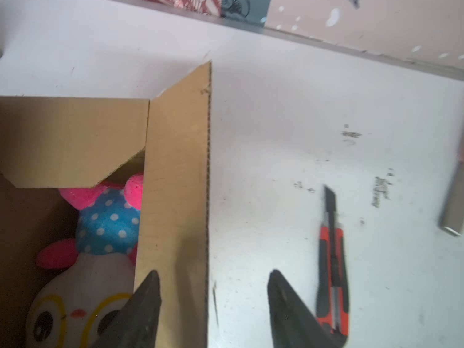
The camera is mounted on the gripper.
- Measuring horizontal pixel position from the image's left edge, is the orange-and-black utility knife @ <332, 308> nearer to that edge than the plush toy @ <76, 305>?
a) yes
b) no
- b
- From the camera's viewpoint, should the orange-and-black utility knife @ <332, 308> be moved left or right to close the sideways gap to the plush toy @ <76, 305>?
a) right
b) left
- b
- If the plush toy @ <76, 305> and the orange-and-black utility knife @ <332, 308> were towed in a line straight toward the camera, would the plush toy @ <76, 305> be in front?
a) no
b) yes
- b
